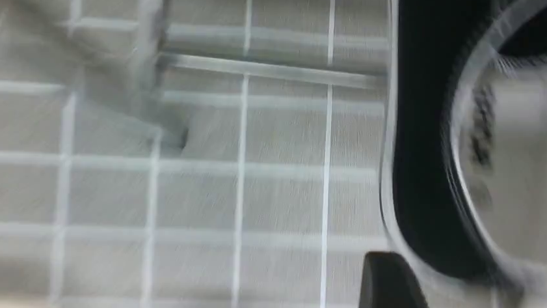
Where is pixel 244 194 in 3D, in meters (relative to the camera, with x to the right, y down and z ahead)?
(-0.017, 0.024, 0.346)

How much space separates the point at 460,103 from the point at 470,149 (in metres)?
0.018

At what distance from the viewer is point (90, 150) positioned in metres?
0.344

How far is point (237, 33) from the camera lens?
35.5 cm

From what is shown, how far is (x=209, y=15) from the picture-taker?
1.167 feet

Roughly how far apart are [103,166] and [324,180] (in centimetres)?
13.1

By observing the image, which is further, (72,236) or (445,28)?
(72,236)

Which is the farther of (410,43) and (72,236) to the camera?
(72,236)

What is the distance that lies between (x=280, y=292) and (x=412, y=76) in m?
0.161

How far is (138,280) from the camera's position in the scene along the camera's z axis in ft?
1.108

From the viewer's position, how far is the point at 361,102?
14.02 inches

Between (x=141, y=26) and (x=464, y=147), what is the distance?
0.213 metres

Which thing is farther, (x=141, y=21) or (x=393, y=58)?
(x=141, y=21)

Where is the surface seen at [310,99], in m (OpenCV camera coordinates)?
(0.022, -0.033, 0.354)

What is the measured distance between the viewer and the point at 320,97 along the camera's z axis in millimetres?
355

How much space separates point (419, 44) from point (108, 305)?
0.224 meters

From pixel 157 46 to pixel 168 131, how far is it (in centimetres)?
5.2

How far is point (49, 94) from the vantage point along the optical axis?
1.133 feet

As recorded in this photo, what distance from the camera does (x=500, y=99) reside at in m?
0.227

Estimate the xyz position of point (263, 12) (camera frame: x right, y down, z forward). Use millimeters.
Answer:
(-6, -86, 358)

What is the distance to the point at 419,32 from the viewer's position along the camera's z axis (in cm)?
23.7
